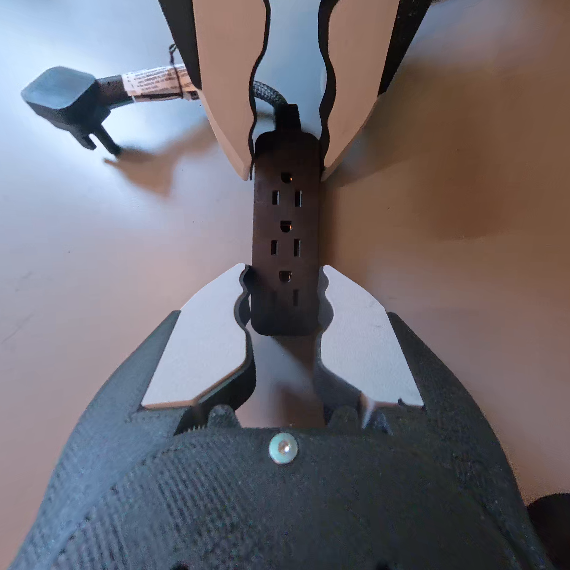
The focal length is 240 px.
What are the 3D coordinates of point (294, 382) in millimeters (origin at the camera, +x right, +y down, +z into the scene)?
(6, 63, 155)

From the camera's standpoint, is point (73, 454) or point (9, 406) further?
point (9, 406)

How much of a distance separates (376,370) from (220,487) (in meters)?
0.049

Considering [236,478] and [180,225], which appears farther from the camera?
[180,225]

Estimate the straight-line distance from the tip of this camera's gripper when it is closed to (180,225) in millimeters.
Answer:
84

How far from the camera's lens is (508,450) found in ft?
0.471

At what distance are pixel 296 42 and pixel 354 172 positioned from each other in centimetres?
11.0

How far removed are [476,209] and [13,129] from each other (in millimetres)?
344

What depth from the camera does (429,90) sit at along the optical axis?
169 millimetres

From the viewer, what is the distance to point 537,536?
128mm

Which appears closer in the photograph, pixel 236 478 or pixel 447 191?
pixel 236 478

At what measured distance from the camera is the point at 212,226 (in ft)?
0.552

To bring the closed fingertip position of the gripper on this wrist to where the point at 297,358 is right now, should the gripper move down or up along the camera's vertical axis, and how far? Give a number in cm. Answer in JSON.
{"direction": "down", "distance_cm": 5.7}

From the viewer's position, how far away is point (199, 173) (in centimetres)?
17.2

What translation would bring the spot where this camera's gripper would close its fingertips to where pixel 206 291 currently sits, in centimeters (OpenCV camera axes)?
(-3.4, 1.2, -4.0)

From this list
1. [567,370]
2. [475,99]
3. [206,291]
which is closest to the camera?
[206,291]

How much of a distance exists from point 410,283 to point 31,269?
0.264 metres

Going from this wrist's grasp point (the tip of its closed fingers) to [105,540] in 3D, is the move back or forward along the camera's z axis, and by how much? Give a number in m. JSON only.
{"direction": "back", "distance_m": 0.106}

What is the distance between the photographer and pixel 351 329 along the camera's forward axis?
85mm

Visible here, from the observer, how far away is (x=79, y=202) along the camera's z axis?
0.175 meters

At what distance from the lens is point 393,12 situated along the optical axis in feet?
0.305

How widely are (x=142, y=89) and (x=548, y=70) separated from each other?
27.3 centimetres

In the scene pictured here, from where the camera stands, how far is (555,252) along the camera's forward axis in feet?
0.504

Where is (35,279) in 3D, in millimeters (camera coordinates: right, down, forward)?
(-178, -4, 171)

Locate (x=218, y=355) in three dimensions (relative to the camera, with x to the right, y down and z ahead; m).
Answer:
(-0.021, 0.022, 0.075)

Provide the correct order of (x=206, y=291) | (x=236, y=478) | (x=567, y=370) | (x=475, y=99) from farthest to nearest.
(x=475, y=99)
(x=567, y=370)
(x=206, y=291)
(x=236, y=478)

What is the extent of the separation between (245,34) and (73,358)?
0.684 feet
